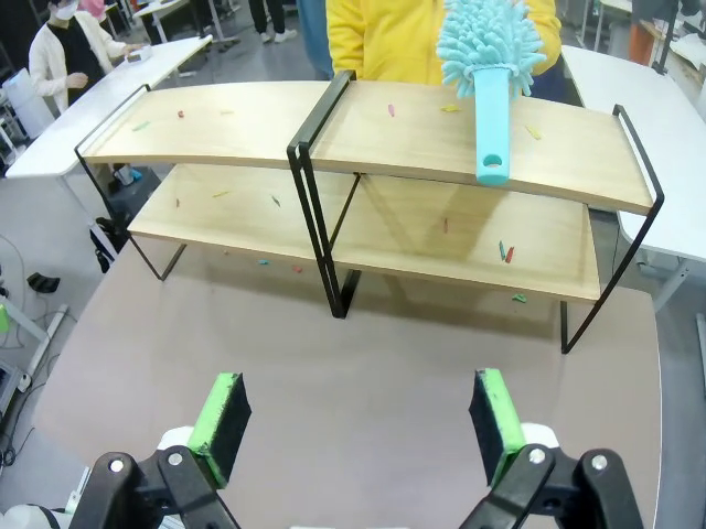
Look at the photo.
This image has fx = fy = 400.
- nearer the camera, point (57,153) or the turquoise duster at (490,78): the turquoise duster at (490,78)
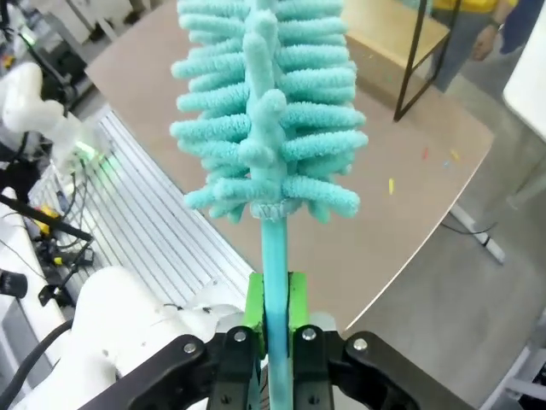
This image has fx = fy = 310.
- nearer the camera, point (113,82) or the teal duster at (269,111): the teal duster at (269,111)
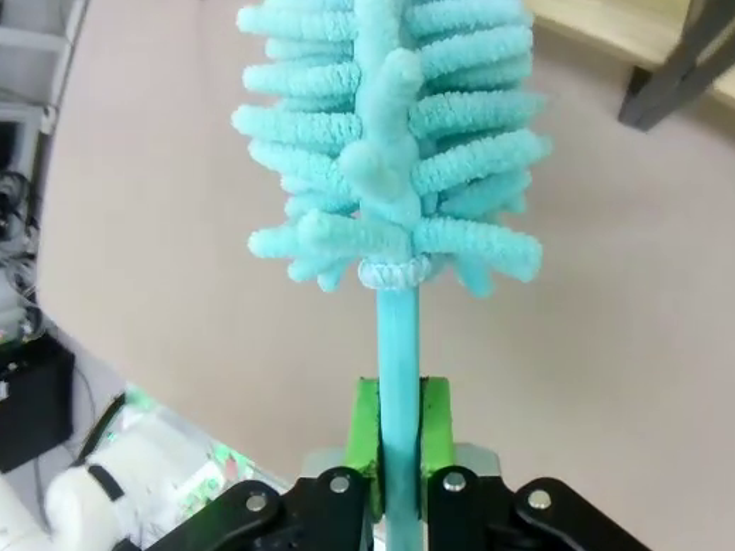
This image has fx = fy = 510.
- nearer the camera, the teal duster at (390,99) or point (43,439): the teal duster at (390,99)
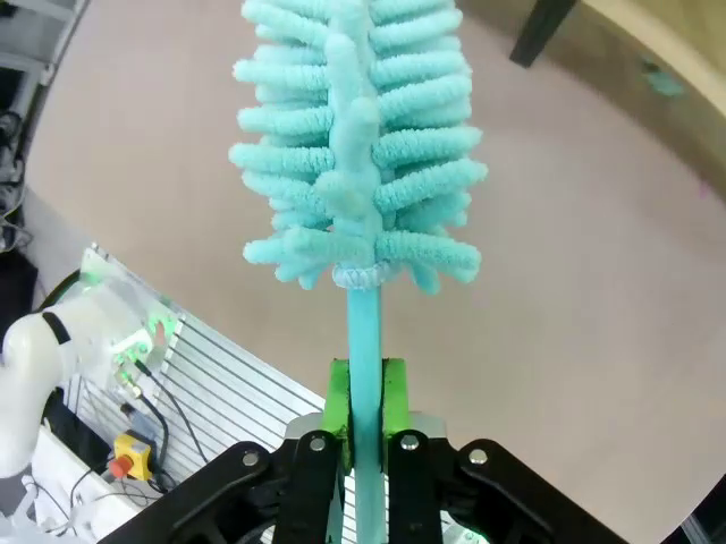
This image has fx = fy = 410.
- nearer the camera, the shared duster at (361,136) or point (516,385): the shared duster at (361,136)
